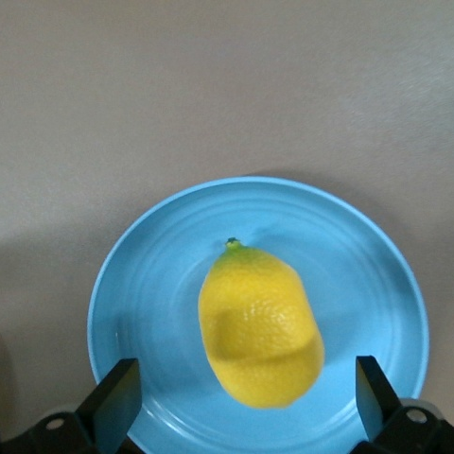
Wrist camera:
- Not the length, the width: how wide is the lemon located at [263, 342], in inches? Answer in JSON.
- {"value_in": 2.1}
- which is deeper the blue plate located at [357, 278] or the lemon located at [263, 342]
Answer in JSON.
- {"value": "blue plate"}
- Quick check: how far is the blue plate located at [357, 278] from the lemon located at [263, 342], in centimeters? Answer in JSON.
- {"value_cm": 7.5}
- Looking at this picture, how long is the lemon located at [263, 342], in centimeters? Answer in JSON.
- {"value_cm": 8.5}
